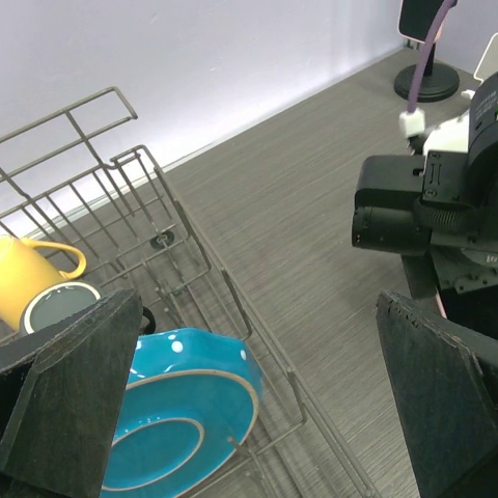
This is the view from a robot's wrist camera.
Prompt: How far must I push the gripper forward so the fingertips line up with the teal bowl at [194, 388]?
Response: 2.2 centimeters more.

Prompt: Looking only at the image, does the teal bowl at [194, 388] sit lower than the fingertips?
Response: Yes.

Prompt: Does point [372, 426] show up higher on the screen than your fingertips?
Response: No.

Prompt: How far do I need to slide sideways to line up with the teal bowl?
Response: For the teal bowl: 4.5 centimeters to the left.

